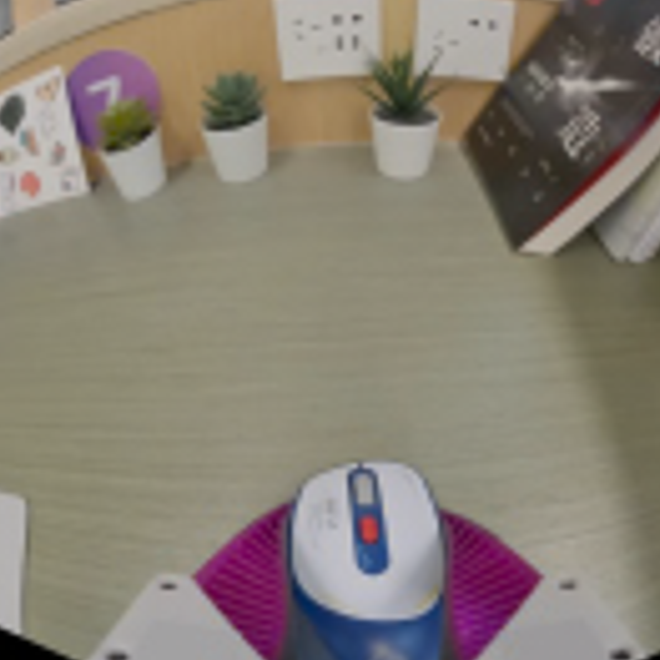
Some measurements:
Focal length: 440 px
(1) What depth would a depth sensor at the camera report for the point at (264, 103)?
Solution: The z-distance from the camera to the point at (264, 103) is 37.2 centimeters.
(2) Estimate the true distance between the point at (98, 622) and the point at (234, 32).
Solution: The vector from the point at (98, 622) to the point at (234, 32) has a length of 43.7 centimeters.
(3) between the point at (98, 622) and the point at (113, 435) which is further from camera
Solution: Between the point at (98, 622) and the point at (113, 435), the greater distance from the camera belongs to the point at (113, 435).
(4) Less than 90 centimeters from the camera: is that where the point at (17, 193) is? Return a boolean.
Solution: true
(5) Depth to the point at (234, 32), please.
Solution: The range from the camera to the point at (234, 32) is 31.4 centimeters.
